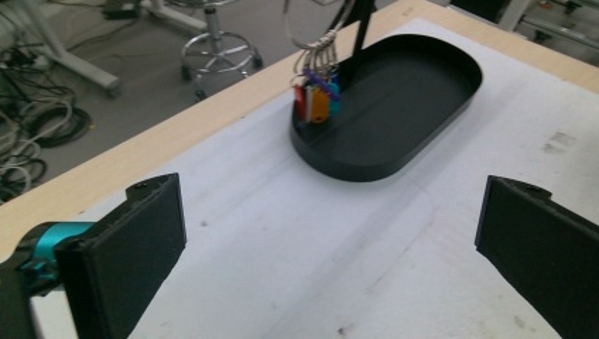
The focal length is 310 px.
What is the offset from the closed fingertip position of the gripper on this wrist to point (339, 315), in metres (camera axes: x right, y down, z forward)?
(0.023, 0.112, 0.136)

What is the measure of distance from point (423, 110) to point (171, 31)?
174.3 centimetres

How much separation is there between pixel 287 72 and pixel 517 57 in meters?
0.395

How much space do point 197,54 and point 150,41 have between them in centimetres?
43.6

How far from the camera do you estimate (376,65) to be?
0.456m

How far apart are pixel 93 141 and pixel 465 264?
1360 mm

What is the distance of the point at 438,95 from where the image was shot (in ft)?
1.380

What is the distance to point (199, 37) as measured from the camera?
57.07 inches

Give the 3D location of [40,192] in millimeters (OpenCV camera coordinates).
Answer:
(-281, 25, 329)

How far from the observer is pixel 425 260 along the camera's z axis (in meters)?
0.279

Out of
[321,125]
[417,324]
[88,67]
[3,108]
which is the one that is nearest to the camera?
[417,324]

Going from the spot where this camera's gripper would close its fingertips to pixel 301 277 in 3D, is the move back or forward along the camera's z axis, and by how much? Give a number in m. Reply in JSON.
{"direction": "forward", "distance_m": 0.155}

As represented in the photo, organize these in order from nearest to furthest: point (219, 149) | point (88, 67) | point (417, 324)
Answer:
point (417, 324) < point (219, 149) < point (88, 67)

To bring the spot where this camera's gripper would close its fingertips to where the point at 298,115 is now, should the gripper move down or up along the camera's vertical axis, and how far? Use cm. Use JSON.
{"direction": "up", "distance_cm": 7.1}

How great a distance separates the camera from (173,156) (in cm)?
35.7

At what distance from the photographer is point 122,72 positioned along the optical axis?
1485 mm

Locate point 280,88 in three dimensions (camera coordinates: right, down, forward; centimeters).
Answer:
(-2.8, -11.8, 44.6)

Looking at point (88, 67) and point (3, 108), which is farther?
point (88, 67)

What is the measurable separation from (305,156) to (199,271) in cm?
15.5

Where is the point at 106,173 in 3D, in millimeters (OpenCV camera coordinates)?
(-216, 4, 341)

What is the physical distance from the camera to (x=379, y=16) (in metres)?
0.582

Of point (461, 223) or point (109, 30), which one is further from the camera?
point (109, 30)

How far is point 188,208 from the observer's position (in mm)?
307

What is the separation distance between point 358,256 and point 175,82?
1.417m

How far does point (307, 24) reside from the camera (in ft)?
5.926

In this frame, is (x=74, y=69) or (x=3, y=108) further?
(x=74, y=69)

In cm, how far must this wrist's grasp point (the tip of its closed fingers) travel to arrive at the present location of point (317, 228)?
19.0
